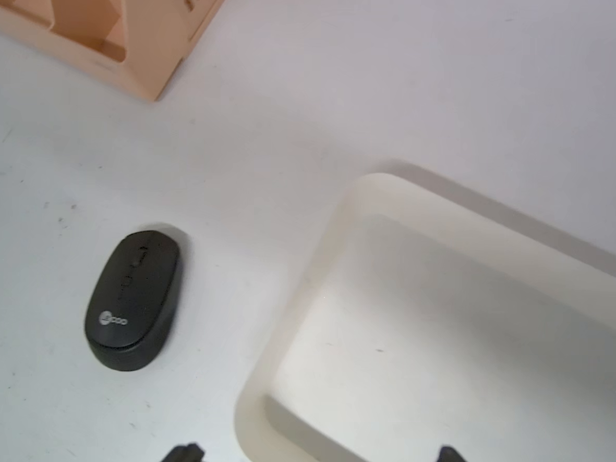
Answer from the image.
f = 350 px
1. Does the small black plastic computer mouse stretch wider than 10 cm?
No
